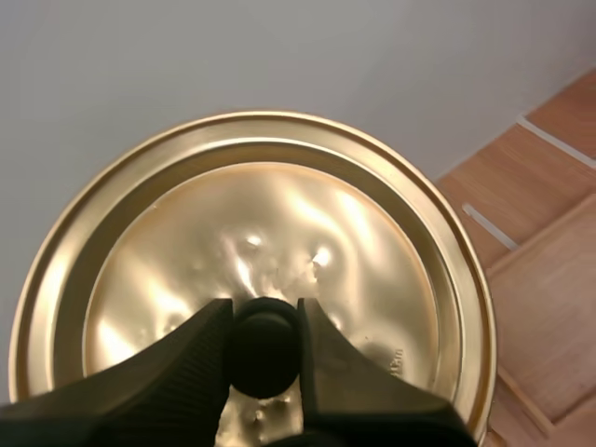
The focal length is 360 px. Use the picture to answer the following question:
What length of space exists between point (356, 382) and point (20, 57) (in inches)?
10.37

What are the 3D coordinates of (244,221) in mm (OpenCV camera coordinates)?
(-25, -1, 153)

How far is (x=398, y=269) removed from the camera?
15.2 cm

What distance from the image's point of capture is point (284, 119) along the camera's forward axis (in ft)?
0.498

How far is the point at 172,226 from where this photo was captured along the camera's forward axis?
0.152 m

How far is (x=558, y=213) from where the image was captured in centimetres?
49.4

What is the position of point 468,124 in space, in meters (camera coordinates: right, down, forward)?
(0.195, -0.117, 0.427)

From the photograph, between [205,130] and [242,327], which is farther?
[205,130]

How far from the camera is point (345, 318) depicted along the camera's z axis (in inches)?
5.73

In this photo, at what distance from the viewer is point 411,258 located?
0.500ft

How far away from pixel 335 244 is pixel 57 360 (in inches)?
4.55

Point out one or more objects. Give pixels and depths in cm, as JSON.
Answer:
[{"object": "gold lid", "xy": [260, 223], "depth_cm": 15.3}]

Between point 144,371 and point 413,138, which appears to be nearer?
point 144,371

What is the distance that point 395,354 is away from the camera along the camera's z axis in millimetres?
144

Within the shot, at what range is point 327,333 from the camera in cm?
9.4

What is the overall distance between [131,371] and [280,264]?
8.0 centimetres

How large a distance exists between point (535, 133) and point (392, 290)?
55.9 centimetres

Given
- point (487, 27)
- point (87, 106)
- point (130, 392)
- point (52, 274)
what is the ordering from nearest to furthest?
point (130, 392) < point (52, 274) < point (87, 106) < point (487, 27)
